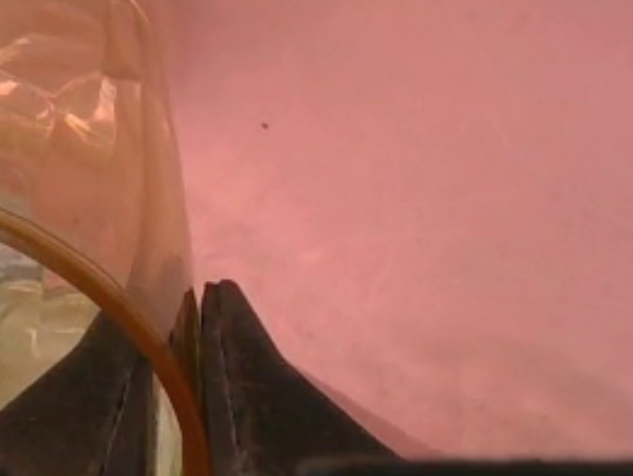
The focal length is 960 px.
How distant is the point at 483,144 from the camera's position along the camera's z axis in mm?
253

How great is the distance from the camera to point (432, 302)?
27.5cm

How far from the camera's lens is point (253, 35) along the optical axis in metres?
0.239

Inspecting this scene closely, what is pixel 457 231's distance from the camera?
0.869ft

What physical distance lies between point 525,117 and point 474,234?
0.114 feet

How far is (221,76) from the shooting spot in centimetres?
24.3

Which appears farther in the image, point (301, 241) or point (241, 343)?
point (301, 241)

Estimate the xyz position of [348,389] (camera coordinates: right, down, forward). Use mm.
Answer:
(8, 44, 288)

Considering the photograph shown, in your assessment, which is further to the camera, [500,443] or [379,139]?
[500,443]

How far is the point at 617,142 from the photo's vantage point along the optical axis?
0.254 m

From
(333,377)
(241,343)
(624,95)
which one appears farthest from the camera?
(333,377)

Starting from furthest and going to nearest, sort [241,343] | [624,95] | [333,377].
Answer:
[333,377] > [624,95] > [241,343]

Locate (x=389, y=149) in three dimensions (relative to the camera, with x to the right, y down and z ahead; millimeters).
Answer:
(18, -23, 254)

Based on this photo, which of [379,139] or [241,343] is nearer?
[241,343]

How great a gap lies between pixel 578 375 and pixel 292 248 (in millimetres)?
91

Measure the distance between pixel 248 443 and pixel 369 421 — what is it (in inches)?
8.46

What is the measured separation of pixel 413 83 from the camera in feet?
0.806

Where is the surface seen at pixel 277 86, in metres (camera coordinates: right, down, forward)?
(-0.010, -0.039, 0.245)

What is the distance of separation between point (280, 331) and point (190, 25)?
93 mm

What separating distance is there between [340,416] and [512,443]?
0.713ft

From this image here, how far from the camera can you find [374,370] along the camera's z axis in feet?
0.935

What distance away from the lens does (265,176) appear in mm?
256

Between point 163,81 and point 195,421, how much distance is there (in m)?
0.144
